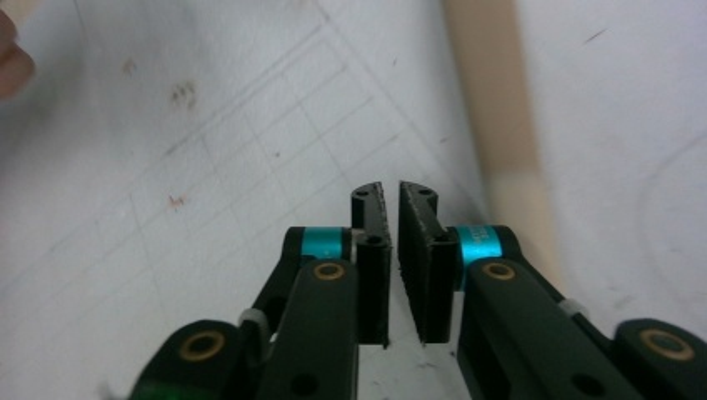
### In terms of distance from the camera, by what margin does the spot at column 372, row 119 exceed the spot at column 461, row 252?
6.1 cm

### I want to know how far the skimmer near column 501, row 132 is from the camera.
10.0 cm

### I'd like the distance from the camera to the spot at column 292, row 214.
14.0 cm

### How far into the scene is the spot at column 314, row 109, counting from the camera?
14.9 cm

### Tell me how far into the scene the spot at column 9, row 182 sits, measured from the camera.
22.2 cm

